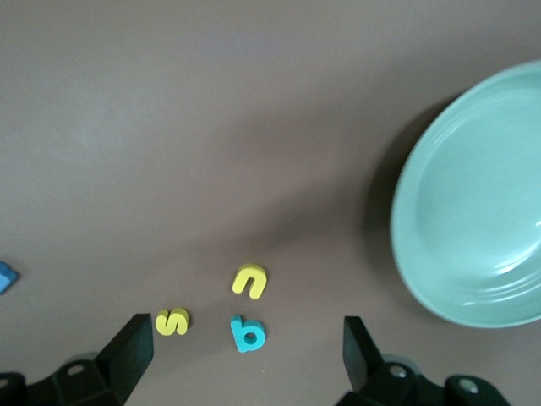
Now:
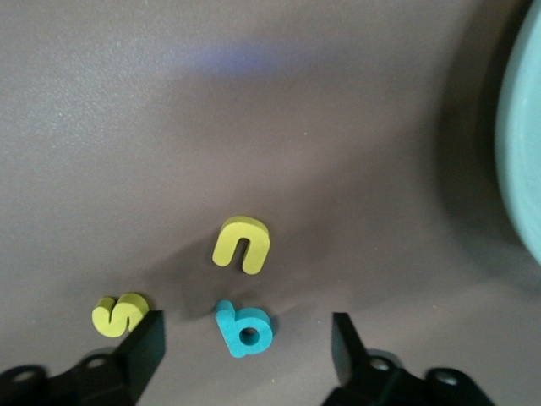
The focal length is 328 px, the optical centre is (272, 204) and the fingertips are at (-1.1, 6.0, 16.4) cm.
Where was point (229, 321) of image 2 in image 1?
[238, 328]
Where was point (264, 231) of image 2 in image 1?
[263, 273]
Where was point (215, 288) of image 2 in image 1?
[231, 307]
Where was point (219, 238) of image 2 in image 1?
[237, 276]
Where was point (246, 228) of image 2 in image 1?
[253, 271]
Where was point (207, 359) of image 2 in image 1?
[222, 353]
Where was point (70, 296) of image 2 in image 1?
[143, 308]
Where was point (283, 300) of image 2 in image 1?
[273, 317]
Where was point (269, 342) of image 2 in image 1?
[262, 343]
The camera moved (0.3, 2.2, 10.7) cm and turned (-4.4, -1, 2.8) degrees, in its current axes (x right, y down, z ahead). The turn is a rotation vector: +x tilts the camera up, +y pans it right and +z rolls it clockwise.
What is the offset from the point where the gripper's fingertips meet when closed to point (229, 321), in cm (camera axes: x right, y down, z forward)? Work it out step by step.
In image 1: (238, 328)
Lens distortion: small, but the point shifts too little to triangulate reliably
Estimated depth ≈ 16.2 cm
Right of the camera = (x − centre x) × depth ÷ focal length = (229 − 272) × 16.2 ÷ 328 = -2.1 cm
Down from the camera = (y − centre y) × depth ÷ focal length = (321 − 204) × 16.2 ÷ 328 = 5.8 cm
Offset = (right, down, depth) − fingertips = (-2.1, 5.8, 16.2) − (-1.1, 6.0, 16.4) = (-1.0, -0.2, -0.2) cm
Between the fingers? yes
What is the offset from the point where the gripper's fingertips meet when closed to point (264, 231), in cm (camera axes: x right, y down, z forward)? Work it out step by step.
In image 1: (263, 273)
Lens distortion: small, but the point shifts too little to triangulate reliably
Estimated depth ≈ 14.7 cm
Right of the camera = (x − centre x) × depth ÷ focal length = (264 − 272) × 14.7 ÷ 328 = -0.4 cm
Down from the camera = (y − centre y) × depth ÷ focal length = (231 − 204) × 14.7 ÷ 328 = 1.2 cm
Offset = (right, down, depth) − fingertips = (-0.4, 1.2, 14.7) − (-1.1, 6.0, 16.4) = (0.7, -4.8, -1.7) cm
Between the fingers? no
